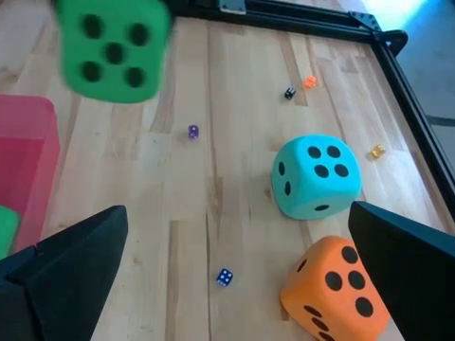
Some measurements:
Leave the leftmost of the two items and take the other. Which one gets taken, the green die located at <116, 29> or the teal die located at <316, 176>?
the teal die
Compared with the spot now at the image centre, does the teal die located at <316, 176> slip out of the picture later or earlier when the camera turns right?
later
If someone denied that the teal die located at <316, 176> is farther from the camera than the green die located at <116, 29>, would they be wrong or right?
wrong
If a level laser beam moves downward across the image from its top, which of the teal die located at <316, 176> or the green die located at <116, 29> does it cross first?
the green die
